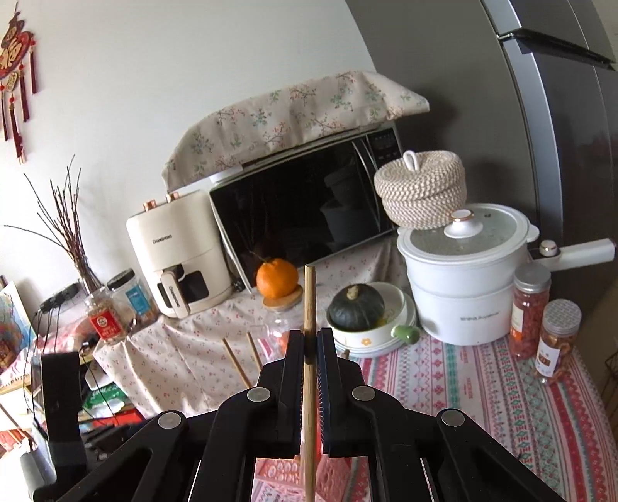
nearer to lens (the point at x=333, y=278 / the point at x=491, y=343): the point at x=491, y=343
depth reading for the point at x=394, y=302: 20.2 inches
the point at x=176, y=402 range from camera: 26.5 inches
